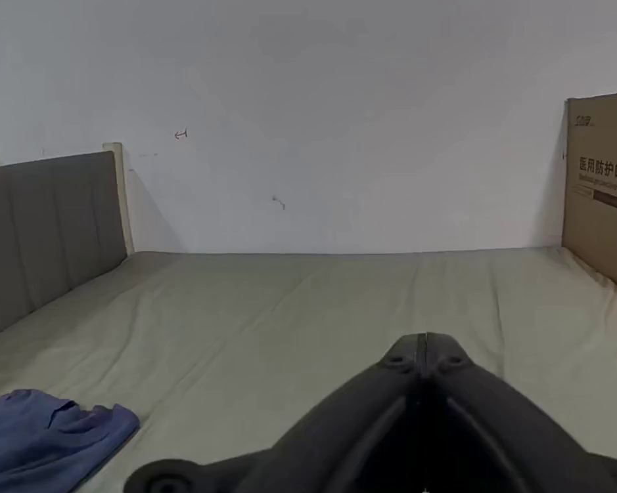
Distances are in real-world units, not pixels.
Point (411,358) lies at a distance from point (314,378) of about 20.4 inches.
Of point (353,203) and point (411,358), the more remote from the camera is point (353,203).
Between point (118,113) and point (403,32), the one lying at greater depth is point (118,113).
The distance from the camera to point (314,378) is 23.0 inches.
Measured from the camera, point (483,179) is 40.8 inches away.
